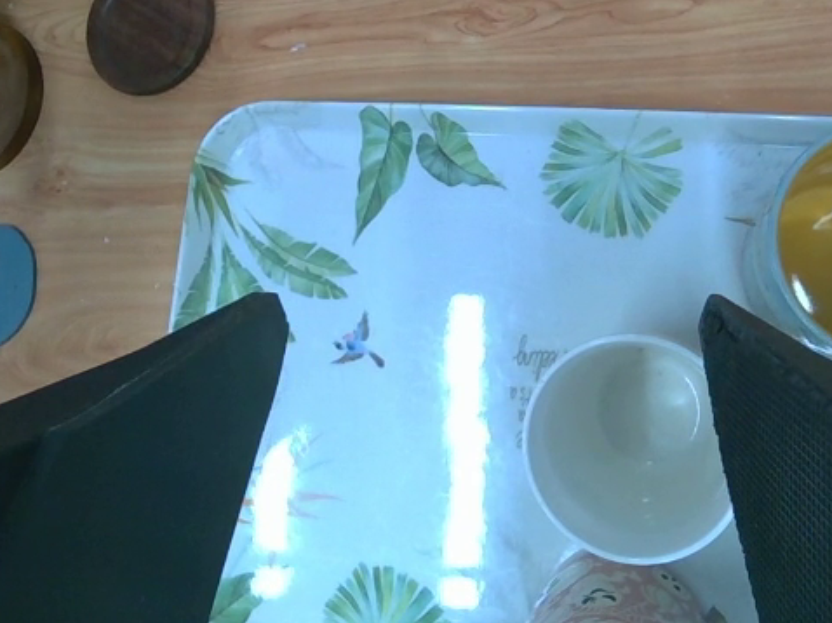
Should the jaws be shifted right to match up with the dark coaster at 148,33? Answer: No.
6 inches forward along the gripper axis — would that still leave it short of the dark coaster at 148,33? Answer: Yes.
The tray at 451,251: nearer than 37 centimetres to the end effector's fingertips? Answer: Yes.
